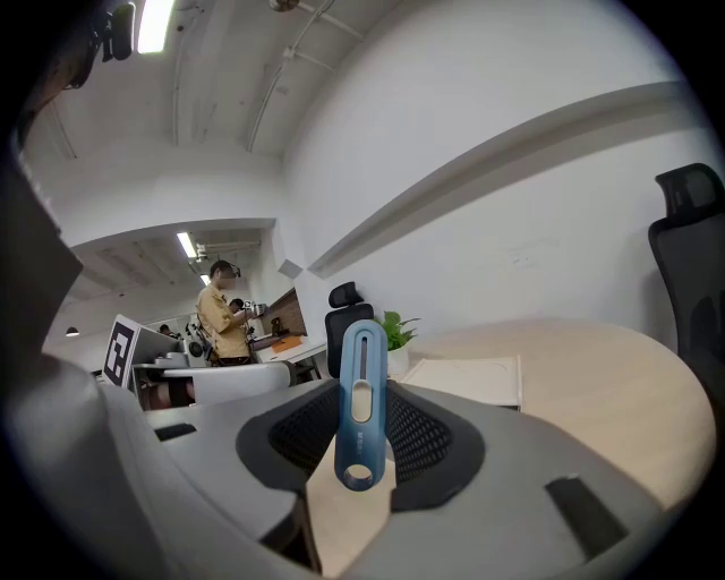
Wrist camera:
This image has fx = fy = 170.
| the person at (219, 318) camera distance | 104.8 centimeters. |
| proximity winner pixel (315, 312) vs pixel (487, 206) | Pixel (487, 206). |
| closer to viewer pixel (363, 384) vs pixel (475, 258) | Pixel (363, 384). |
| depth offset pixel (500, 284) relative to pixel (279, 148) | -99.5 centimeters. |
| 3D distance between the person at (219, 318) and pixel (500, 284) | 174.8 centimeters. |
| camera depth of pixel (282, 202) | 170.4 centimeters. |
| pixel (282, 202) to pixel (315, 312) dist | 130.1 centimeters. |
